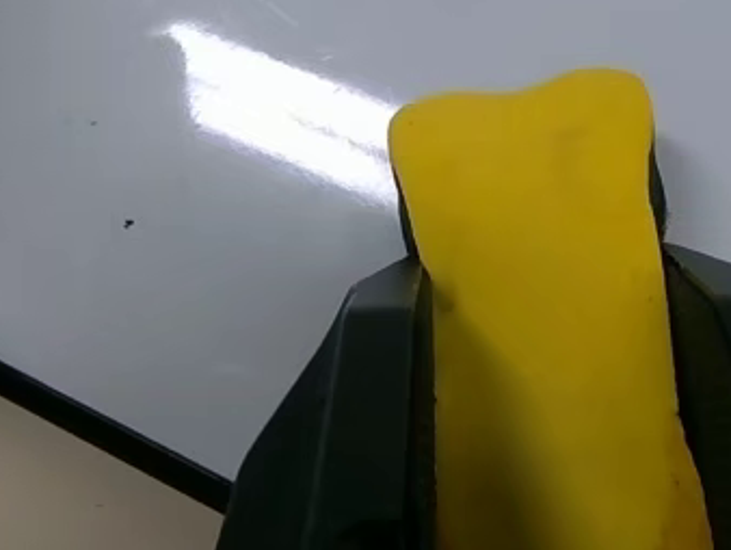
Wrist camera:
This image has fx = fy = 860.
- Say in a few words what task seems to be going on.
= Wiping a whiteboard
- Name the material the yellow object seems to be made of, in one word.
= Foam
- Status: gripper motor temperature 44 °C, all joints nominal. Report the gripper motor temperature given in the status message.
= 44 °C
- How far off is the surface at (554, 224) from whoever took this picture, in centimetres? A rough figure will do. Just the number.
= 10
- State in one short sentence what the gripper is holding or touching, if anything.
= The gripper is holding a yellow block that looks like an eraser.
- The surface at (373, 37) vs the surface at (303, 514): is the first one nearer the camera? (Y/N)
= N.
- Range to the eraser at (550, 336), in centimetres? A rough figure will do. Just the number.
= 9
